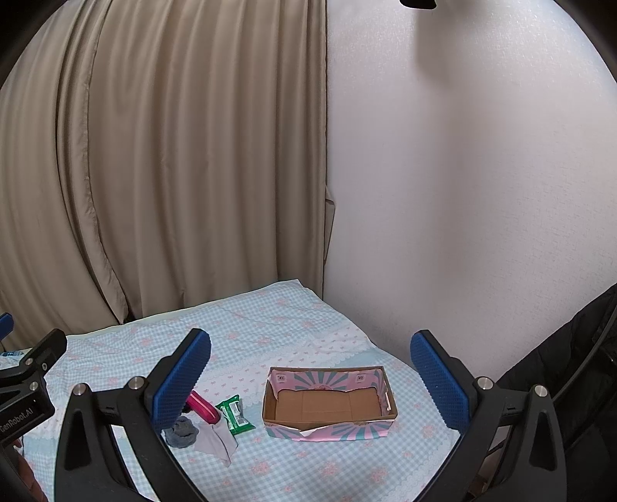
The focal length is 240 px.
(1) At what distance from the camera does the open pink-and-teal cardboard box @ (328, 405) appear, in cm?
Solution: Around 58 cm.
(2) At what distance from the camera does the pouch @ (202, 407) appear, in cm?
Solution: Around 49 cm.
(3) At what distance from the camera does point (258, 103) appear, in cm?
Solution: Around 81 cm.
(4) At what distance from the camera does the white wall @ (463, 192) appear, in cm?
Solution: Around 56 cm.
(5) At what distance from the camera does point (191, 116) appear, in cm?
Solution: Around 70 cm.
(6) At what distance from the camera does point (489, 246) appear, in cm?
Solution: Around 53 cm.
